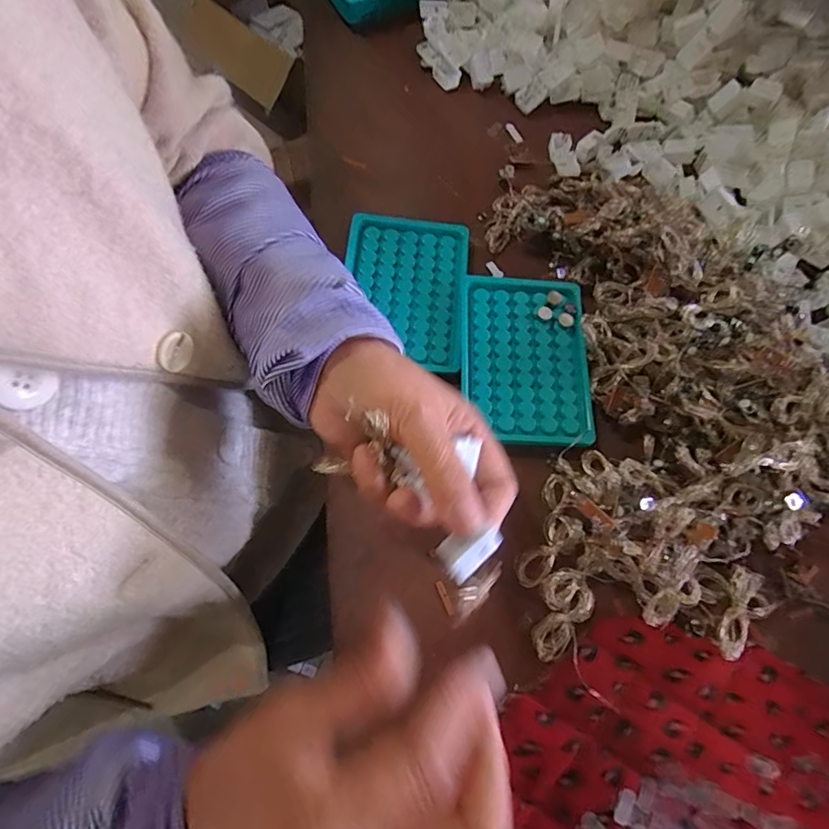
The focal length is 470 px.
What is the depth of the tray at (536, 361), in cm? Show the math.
Edge pixels: (528, 279), (528, 445)
Real span ≈ 12.5 cm
Apparent span = 445 - 279 = 166 px
Depth = focal length · real span / apparent span = 470 · 12.5 / 166 = 35.4 cm
